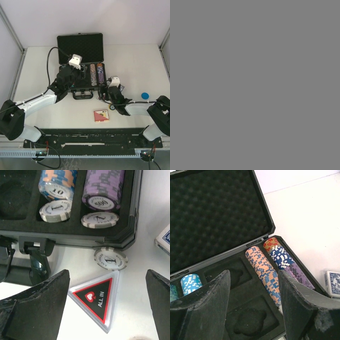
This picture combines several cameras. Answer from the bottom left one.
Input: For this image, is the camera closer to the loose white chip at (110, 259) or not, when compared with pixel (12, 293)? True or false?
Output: True
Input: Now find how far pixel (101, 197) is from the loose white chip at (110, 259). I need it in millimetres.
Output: They're about 66 millimetres apart.
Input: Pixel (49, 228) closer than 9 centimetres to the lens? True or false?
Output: False
